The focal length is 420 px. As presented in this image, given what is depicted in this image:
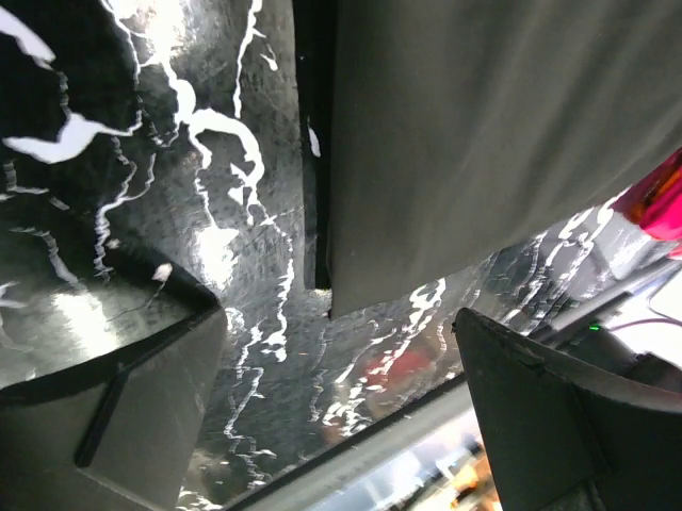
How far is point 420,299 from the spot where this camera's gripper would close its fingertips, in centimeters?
9.8

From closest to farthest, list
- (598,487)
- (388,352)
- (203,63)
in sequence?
(598,487) < (203,63) < (388,352)

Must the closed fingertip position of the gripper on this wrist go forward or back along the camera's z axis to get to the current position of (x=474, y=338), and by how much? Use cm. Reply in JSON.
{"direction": "back", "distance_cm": 1.9}

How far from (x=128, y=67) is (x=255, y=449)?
0.241 metres

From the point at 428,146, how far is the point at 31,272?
112 millimetres

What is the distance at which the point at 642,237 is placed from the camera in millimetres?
418

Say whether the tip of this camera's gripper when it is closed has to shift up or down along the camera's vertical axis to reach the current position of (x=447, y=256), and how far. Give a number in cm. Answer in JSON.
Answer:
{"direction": "up", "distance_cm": 2.1}

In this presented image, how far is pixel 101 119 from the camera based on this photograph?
87 millimetres

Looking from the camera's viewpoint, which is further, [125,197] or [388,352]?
[388,352]

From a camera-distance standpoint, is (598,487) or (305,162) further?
(305,162)

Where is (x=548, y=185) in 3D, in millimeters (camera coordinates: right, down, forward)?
(83, -30, 166)

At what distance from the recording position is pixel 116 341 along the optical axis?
0.134m

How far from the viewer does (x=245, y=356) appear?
181 millimetres

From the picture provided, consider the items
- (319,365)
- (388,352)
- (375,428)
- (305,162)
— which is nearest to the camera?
(305,162)

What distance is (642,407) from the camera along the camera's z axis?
65mm

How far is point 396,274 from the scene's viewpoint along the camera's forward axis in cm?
16.5

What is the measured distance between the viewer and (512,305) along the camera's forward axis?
1.114ft

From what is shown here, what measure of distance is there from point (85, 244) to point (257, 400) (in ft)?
0.449

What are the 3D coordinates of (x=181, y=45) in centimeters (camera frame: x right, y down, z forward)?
(-3.4, -4.5, 8.6)

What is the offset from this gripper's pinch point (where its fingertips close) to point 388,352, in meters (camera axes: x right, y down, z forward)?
(0.031, 0.041, 0.118)

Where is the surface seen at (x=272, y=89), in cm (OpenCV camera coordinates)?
(-1.8, -4.2, 10.3)

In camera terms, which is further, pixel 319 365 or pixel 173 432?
pixel 319 365

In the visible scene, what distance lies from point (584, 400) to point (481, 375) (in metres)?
0.052

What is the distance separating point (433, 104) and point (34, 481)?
0.383 ft

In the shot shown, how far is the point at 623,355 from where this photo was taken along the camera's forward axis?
1.660ft

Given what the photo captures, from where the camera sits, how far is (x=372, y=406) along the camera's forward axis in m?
0.331

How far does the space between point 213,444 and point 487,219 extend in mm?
183
